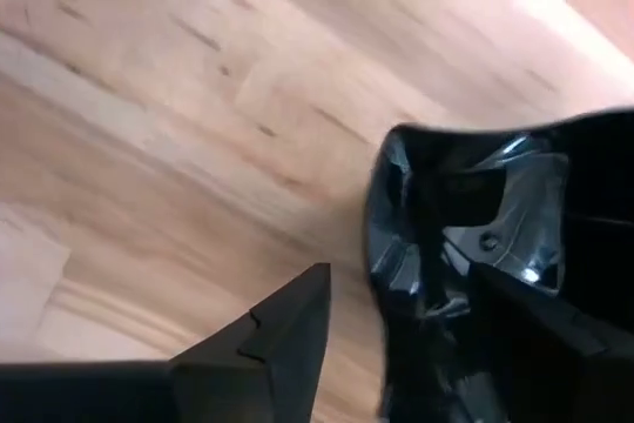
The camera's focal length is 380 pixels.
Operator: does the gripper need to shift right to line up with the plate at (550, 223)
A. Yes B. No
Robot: A. Yes
